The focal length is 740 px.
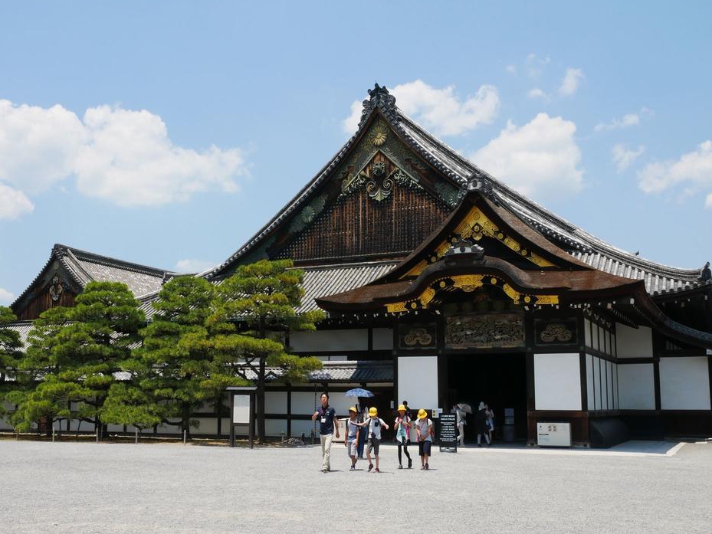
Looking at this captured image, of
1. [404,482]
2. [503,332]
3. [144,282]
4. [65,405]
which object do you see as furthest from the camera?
[144,282]

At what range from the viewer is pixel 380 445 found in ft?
86.1

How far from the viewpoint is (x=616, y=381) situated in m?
29.1

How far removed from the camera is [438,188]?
104 ft

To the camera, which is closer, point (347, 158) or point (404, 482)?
point (404, 482)

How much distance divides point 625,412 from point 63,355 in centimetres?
2224

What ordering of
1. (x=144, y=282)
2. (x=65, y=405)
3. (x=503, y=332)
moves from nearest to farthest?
1. (x=503, y=332)
2. (x=65, y=405)
3. (x=144, y=282)

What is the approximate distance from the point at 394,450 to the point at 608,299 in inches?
321

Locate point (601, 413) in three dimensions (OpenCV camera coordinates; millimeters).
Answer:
(8538, 5098, 25886)

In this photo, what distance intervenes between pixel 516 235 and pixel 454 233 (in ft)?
7.00

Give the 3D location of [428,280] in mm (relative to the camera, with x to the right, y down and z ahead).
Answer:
(2412, 458, 24576)

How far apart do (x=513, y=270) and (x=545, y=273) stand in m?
2.22

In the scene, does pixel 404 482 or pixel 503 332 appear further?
pixel 503 332

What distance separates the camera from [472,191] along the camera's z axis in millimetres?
25802

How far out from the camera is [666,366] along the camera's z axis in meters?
28.9

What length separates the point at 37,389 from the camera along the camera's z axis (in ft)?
93.8

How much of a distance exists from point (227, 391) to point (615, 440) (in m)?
13.9

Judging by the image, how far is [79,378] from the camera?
2929 centimetres

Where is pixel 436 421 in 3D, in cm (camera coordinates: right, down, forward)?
(274, 527, 2520)

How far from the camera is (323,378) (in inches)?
1086

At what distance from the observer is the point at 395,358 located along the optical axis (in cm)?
2668

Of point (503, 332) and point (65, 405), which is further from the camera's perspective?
point (65, 405)

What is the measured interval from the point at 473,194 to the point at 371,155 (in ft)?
29.0
